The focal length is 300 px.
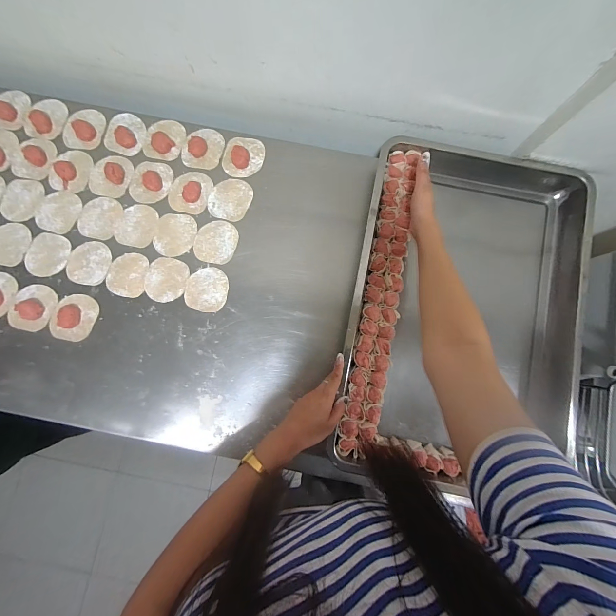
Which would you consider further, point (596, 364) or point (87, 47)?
point (596, 364)

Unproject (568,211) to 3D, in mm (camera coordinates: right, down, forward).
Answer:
(494, -183, 563)

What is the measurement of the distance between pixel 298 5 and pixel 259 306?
1.503ft

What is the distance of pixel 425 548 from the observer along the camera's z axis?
0.207m

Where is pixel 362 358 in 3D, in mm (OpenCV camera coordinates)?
(93, 87, 507)

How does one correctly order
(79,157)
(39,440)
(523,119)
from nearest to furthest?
(523,119) < (79,157) < (39,440)

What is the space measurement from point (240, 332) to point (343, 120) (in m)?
0.457

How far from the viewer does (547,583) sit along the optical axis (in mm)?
162

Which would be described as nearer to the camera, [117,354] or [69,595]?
[117,354]

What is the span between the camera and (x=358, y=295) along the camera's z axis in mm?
511

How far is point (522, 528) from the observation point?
19.3 cm

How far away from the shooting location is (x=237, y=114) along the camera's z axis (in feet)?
1.981

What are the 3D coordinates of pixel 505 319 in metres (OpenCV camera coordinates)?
(0.377, 0.023, 0.569)

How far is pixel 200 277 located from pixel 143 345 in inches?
6.38

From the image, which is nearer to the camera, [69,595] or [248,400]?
[248,400]

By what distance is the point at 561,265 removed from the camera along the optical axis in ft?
1.774

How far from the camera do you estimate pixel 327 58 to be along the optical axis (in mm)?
483

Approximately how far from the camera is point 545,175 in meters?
0.602

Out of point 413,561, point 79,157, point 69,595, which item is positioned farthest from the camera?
point 69,595

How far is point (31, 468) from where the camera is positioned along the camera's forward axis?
1.283 m

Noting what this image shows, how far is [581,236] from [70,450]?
1.745m

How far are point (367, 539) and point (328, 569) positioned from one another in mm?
35

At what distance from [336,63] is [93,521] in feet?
5.837
